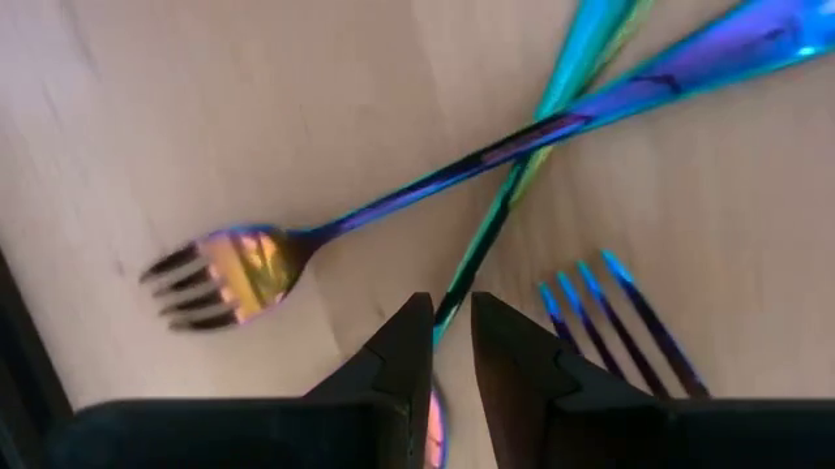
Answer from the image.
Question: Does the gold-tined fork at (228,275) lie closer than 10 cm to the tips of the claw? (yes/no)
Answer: yes

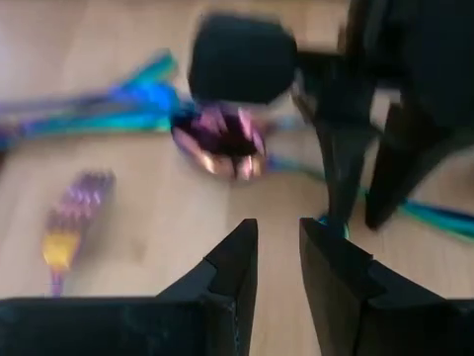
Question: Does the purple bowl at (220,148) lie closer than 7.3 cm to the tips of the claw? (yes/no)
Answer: no

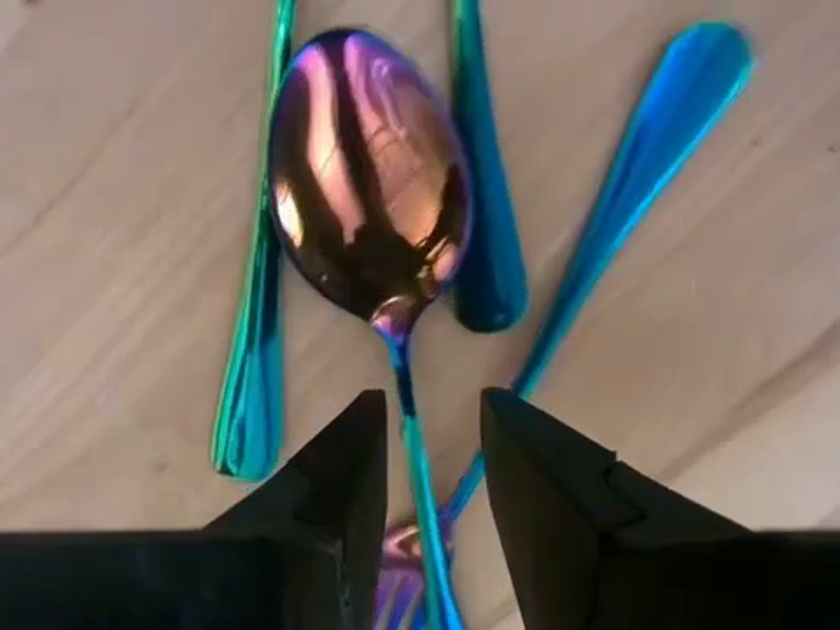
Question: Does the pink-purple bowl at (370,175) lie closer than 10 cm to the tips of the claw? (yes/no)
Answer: yes

